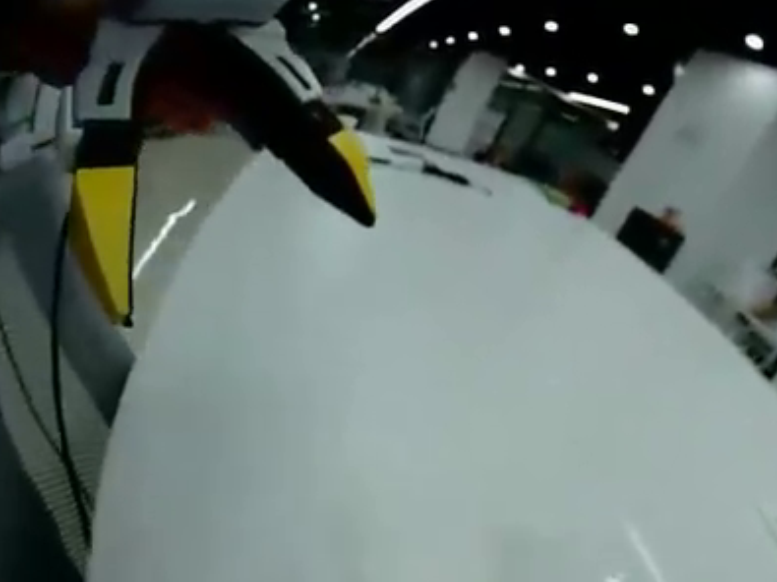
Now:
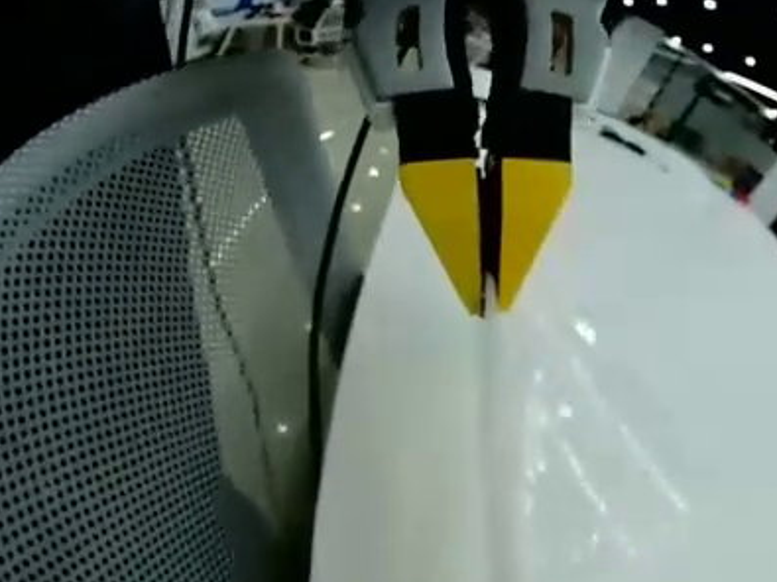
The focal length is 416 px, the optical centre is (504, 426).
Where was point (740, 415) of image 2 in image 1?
[555, 426]
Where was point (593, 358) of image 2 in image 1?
[359, 399]
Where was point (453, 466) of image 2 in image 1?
[196, 539]
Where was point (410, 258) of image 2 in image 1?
[178, 330]
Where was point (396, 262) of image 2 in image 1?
[164, 337]
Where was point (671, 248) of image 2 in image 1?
[480, 269]
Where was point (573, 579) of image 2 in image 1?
out of view
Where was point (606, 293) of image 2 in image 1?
[387, 328]
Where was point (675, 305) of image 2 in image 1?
[475, 325]
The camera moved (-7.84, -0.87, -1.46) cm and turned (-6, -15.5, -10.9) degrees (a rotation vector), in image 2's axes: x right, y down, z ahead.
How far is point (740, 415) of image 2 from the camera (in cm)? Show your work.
In image 1: (555, 426)
Lens distortion: too large to triangulate
Estimated depth ≈ 33.2 cm
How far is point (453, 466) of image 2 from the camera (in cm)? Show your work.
In image 1: (196, 539)
Lens distortion: too large to triangulate
Estimated depth ≈ 20.1 cm
